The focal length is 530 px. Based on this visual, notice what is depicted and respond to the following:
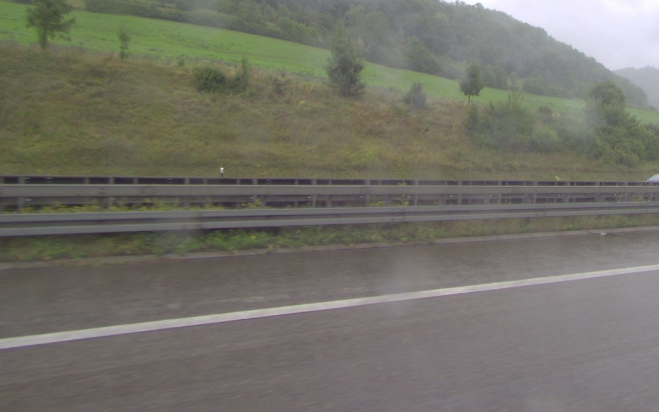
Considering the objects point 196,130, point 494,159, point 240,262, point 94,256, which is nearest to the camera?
point 94,256

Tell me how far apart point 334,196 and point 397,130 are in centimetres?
3051

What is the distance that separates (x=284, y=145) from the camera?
35.7 m

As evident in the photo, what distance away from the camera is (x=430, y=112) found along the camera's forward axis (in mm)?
47147

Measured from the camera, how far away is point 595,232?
13420mm

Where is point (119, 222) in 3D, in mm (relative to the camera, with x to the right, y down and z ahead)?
(-3273, 231, 9023)

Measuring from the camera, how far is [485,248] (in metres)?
12.0

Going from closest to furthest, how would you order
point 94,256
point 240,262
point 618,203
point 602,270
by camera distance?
point 602,270
point 94,256
point 240,262
point 618,203

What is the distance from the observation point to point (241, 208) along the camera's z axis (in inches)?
381

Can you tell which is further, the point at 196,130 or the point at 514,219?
the point at 196,130

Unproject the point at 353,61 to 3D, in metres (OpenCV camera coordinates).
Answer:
(2.10, -11.91, 45.16)

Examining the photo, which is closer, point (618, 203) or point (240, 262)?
point (240, 262)

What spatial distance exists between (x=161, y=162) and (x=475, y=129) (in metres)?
26.2

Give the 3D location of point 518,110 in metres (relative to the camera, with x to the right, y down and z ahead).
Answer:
(17.25, -8.29, 46.27)

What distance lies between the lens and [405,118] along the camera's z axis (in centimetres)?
4399

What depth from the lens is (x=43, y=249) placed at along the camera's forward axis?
877cm

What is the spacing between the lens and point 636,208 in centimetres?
1396

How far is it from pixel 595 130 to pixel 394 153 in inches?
994

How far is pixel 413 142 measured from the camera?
41112mm

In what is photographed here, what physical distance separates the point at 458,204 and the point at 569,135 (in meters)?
43.2

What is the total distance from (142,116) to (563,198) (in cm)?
2876

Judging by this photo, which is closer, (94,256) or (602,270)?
(602,270)

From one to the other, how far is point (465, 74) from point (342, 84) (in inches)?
540
